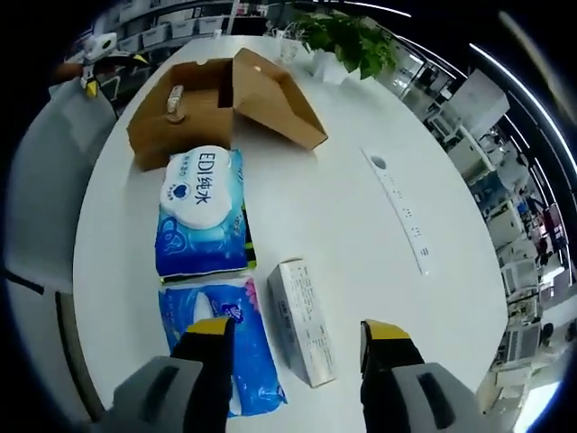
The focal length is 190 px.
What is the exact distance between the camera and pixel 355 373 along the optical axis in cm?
18.8

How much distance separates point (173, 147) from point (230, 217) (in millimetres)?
156

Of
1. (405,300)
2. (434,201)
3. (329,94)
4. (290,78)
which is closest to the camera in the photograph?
(405,300)

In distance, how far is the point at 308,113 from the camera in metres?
0.316

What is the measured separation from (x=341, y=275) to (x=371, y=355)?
0.174 metres

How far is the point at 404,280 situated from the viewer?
26.6cm

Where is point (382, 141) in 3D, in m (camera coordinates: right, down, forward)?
(0.226, -0.242, 0.430)

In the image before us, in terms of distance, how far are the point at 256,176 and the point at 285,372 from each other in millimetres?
261

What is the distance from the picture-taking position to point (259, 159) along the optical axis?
283mm

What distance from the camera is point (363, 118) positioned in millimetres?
459

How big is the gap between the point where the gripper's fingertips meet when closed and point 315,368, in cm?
5.9

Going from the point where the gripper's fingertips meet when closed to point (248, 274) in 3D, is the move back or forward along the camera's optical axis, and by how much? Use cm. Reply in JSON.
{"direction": "forward", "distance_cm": 8.1}

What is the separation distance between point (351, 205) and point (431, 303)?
0.233 metres

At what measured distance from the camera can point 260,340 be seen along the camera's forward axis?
13.7cm

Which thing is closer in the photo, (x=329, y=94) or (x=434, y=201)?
(x=434, y=201)

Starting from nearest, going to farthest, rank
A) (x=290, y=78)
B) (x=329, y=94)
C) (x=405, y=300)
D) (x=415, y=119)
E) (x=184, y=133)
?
(x=184, y=133) < (x=405, y=300) < (x=290, y=78) < (x=329, y=94) < (x=415, y=119)

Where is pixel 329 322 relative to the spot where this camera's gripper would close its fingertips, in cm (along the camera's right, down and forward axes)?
(2.7, 5.4, 8.2)

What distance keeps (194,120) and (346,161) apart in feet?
0.894

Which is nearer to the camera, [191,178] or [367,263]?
[191,178]

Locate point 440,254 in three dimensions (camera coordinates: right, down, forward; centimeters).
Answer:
(30.3, 4.8, 32.0)

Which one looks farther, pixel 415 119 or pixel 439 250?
pixel 415 119

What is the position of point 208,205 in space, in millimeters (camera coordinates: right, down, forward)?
(-79, -24, 155)

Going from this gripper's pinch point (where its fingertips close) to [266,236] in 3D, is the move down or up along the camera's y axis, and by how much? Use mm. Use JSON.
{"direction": "up", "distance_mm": 50}

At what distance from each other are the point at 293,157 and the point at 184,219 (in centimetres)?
21.7

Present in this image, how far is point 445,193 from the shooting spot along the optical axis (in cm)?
44.2

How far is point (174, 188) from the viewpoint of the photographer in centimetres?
15.0

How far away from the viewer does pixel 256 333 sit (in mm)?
138
